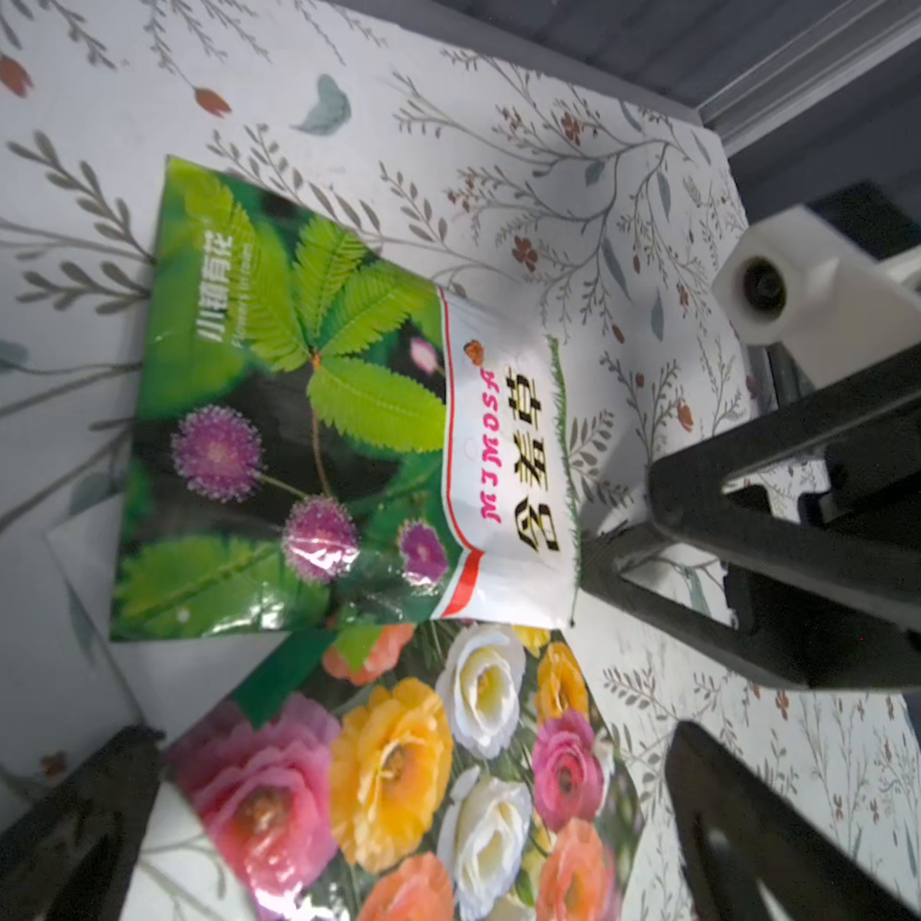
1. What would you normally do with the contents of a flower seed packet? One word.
Plant
2. Could you work out how far sideways the hand must move to line up with the rose-print packet at (429,767) in cm? Count right as positive.
0.8
3. What lateral correction lines the TCP up with the green mimosa packet at (293,399) in cm? Use signs: + is right.
-2.5
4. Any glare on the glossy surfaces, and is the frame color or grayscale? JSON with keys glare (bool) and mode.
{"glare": true, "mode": "color"}
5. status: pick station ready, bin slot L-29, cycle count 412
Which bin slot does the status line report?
The reported bin slot is L-29.
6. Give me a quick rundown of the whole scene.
Two glossy flower-print packets lie on a white surface with a leafy botanical pattern, one partly over the other. A black and white mechanical assembly sits on the right, and dark gripper fingers show at the bottom corners. A dark gray paneled surface is visible at the top right.
